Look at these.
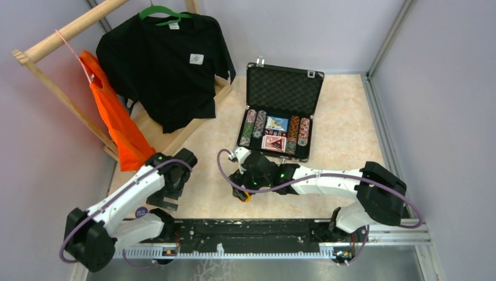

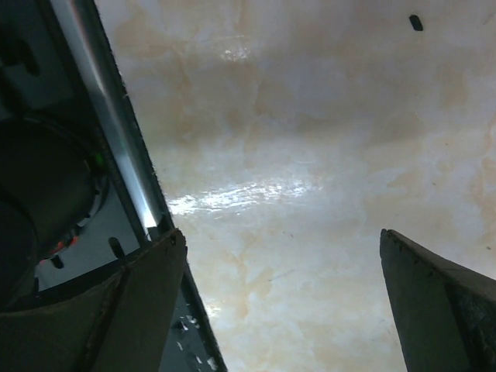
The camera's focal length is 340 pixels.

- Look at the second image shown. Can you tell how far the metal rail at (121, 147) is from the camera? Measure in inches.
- 7.6 in.
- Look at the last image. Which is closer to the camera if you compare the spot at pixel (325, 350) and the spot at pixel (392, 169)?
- The spot at pixel (392, 169).
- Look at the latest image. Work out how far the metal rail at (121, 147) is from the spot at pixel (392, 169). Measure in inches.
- 6.1 in.
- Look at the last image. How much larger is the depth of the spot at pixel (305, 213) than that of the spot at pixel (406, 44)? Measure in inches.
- 1.8 in.
